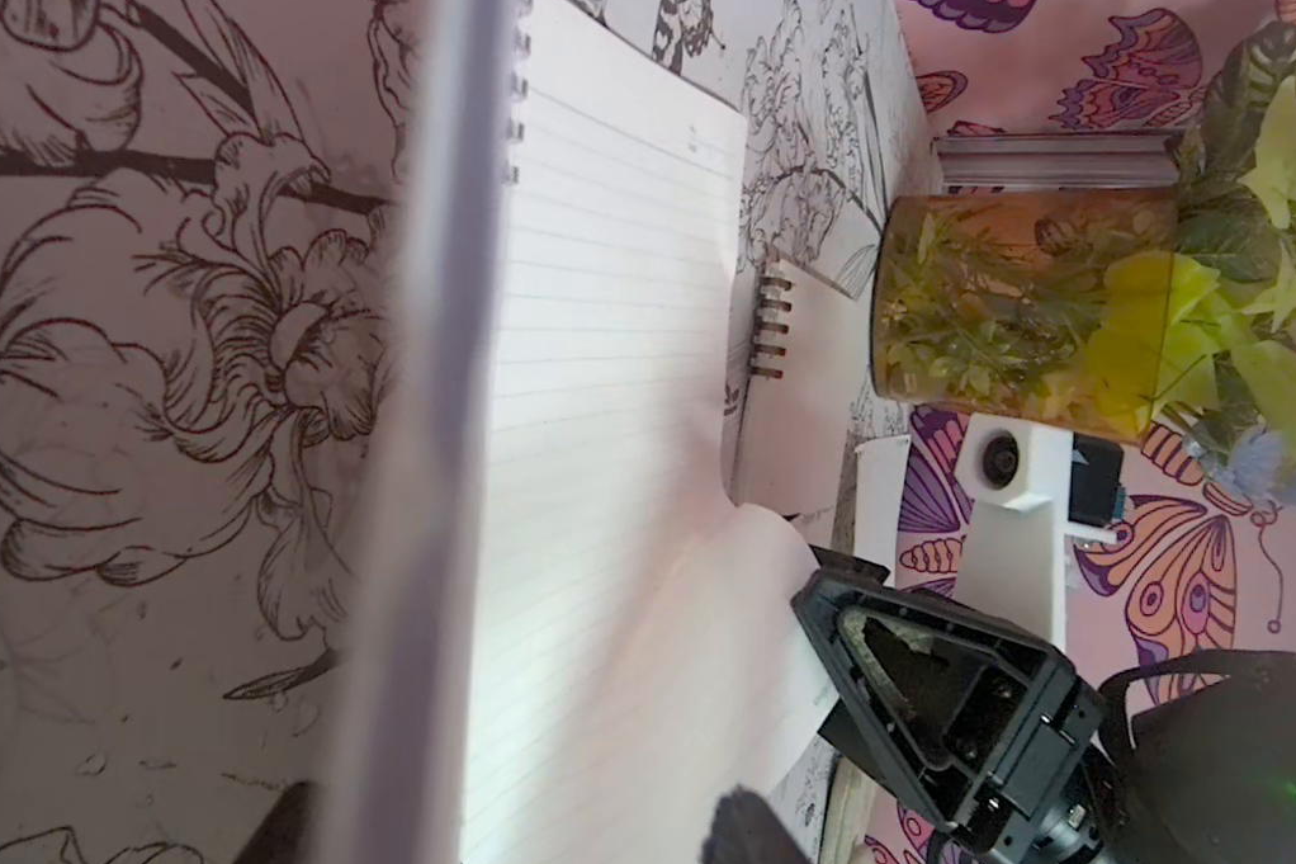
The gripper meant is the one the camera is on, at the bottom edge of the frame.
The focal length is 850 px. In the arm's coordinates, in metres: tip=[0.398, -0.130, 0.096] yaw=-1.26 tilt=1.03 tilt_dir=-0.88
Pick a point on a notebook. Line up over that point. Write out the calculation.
Notebook: at (804, 325)
Going straight down, the gripper lands at: (108, 645)
Error right in the image ≈ 0.382 m
Error up in the image ≈ 0.012 m
Image right, in the arm's axes = (cos(yaw), sin(yaw)) = (cos(-1.26), sin(-1.26)) = (0.306, -0.952)
Image up, in the arm's axes = (-sin(yaw), cos(yaw)) = (0.952, 0.306)
Move = error right × image right + error up × image up = 0.382 × (0.306, -0.952) + 0.012 × (0.952, 0.306) = (0.128, -0.360) m
New position = tip + move = (0.398, -0.130) + (0.128, -0.360) = (0.526, -0.490) m
Distance to move = √(0.128² + (-0.360)²) = 0.382 m
Lined up before moving (within 0.02 m)? 0.382 ≥ 0.02, so no
